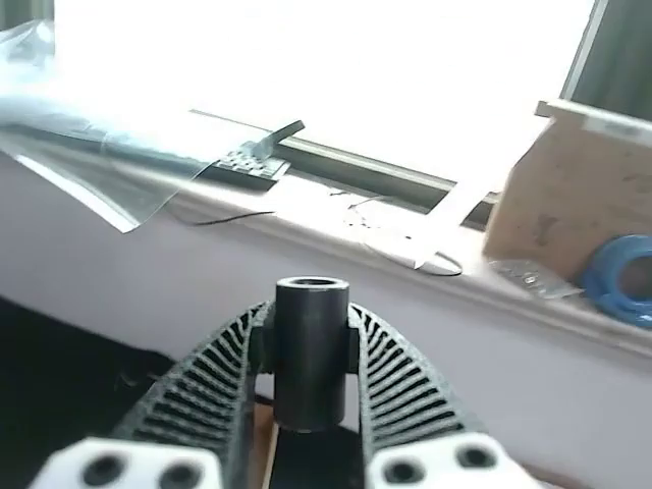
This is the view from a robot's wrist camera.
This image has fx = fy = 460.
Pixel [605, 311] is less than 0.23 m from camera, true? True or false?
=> False.
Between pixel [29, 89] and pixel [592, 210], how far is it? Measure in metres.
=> 0.698 m.
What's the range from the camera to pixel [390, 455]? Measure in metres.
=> 0.077 m.
